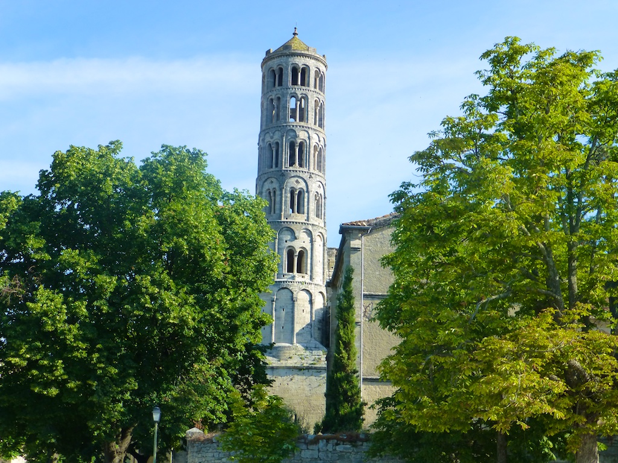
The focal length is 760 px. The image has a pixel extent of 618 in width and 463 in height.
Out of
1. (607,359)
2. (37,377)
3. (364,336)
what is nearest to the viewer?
(607,359)

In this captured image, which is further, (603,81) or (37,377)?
(37,377)

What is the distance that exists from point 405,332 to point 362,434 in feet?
26.4

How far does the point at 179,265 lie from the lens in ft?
83.6

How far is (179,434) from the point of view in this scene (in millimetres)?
24531

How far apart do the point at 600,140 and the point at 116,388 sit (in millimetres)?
15376

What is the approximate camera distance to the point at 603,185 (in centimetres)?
1631

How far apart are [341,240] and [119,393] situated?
21.2 m

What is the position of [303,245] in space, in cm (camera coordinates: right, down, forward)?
(-39, 104, 5794)

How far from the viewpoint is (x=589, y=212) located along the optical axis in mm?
18219

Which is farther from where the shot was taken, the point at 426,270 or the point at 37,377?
the point at 37,377

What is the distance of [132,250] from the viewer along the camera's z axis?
24953 millimetres

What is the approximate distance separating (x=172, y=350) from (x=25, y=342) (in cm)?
486

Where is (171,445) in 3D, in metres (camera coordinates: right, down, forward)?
(-4.89, 7.61, 26.91)

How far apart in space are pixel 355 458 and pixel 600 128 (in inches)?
508

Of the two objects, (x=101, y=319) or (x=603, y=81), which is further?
(x=101, y=319)

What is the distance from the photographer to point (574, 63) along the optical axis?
60.6ft

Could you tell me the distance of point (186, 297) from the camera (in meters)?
24.0

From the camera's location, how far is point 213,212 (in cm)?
2761

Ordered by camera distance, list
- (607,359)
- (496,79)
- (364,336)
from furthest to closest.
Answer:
1. (364,336)
2. (496,79)
3. (607,359)

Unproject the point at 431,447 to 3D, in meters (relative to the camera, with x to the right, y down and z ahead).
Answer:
(3.34, 5.89, 20.64)

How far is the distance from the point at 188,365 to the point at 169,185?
6128mm

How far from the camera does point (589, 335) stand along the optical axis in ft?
51.0
